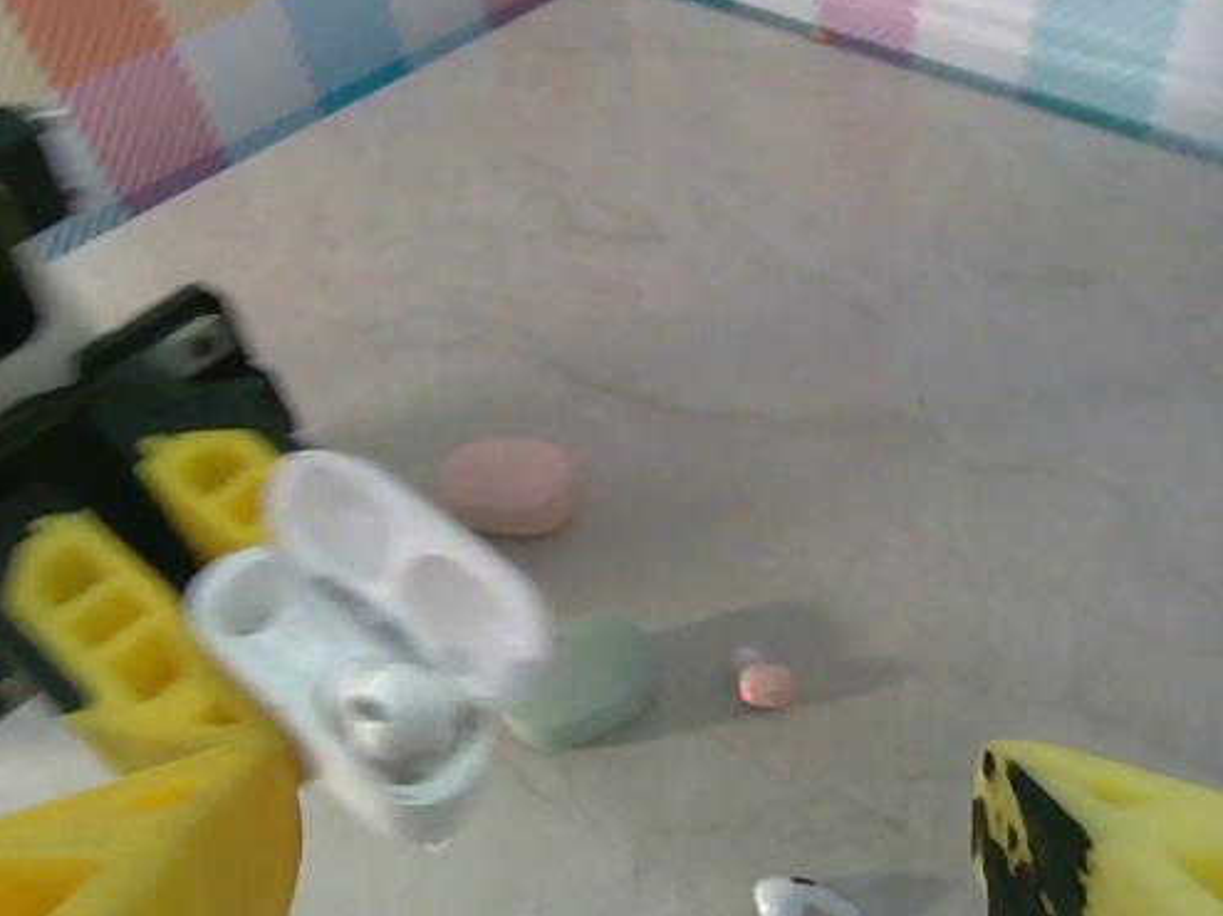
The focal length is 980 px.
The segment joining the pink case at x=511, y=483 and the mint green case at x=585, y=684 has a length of 0.106 m.
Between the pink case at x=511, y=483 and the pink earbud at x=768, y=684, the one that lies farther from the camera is the pink case.
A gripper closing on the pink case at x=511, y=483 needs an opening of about 0.061 m.
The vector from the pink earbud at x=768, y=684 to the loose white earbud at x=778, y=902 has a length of 0.075 m.
